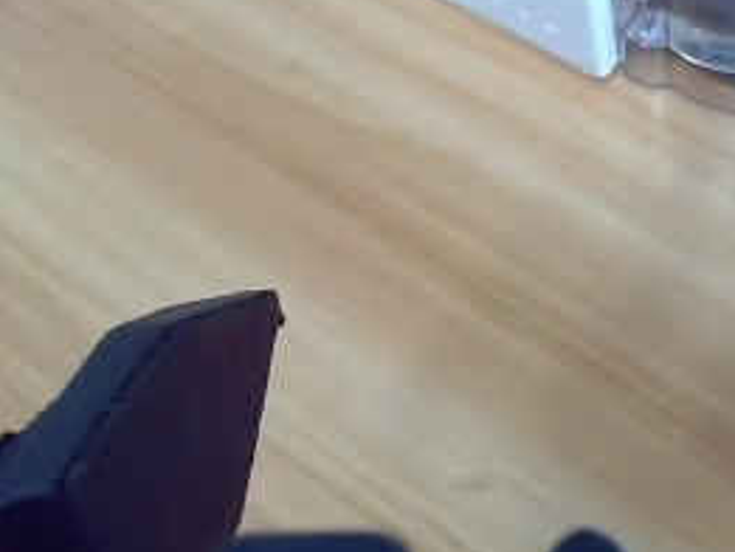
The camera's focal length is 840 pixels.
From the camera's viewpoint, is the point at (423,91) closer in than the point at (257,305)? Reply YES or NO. NO
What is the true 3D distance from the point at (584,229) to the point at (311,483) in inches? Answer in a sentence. The 3D distance between the point at (584,229) and the point at (311,483) comes to 5.2 inches.
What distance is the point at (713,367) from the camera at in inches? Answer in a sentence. The point at (713,367) is at a depth of 10.5 inches.
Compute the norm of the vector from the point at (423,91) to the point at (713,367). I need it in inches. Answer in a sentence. As the crow flies, the point at (423,91) to the point at (713,367) is 6.2 inches.
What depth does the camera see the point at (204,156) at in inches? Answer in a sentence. The camera is separated from the point at (204,156) by 14.3 inches.
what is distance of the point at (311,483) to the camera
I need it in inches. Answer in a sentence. The depth of the point at (311,483) is 11.8 inches.
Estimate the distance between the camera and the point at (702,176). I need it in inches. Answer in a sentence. The z-distance from the camera to the point at (702,176) is 11.4 inches.
